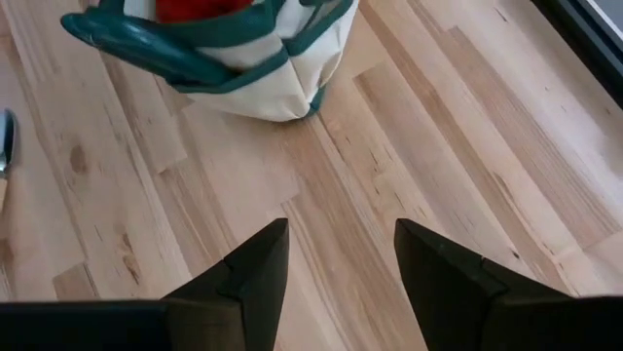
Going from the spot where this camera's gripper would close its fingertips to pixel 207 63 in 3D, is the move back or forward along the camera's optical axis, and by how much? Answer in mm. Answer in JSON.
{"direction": "forward", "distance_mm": 89}

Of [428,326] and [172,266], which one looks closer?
[428,326]

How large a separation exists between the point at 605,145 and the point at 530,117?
0.213ft

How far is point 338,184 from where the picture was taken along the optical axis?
29.4 cm

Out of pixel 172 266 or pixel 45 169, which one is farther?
pixel 45 169

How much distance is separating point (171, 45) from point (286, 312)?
0.745ft

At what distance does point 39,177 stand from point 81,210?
0.07m

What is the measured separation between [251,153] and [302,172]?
5.4cm

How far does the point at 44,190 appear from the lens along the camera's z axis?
13.00 inches

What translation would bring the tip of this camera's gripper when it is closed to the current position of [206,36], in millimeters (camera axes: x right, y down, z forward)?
(-75, -99, 72)

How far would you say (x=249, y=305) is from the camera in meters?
0.06

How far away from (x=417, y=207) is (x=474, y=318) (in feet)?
0.74

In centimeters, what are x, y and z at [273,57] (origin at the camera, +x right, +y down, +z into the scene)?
(-2.9, -7.5, 19.8)

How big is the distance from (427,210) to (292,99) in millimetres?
151

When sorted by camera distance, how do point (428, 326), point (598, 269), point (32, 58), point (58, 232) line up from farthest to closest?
point (32, 58) > point (58, 232) > point (598, 269) > point (428, 326)

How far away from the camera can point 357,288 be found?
0.908ft

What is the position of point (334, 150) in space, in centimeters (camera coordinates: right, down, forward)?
(1.5, -2.4, 30.0)

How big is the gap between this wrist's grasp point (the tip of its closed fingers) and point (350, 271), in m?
0.18

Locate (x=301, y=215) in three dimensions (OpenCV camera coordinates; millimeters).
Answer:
(-16, 37, 293)

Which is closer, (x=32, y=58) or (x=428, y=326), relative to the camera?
(x=428, y=326)

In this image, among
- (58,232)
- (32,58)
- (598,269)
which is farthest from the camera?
(32,58)

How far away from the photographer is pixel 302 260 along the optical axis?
0.940 feet

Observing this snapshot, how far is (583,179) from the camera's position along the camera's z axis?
10.60 inches

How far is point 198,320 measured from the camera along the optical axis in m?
0.04

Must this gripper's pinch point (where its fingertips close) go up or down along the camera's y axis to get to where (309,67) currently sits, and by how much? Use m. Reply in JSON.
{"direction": "up", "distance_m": 0.096}

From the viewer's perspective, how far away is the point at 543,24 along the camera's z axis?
29.5 centimetres

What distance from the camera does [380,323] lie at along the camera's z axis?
27.0 cm
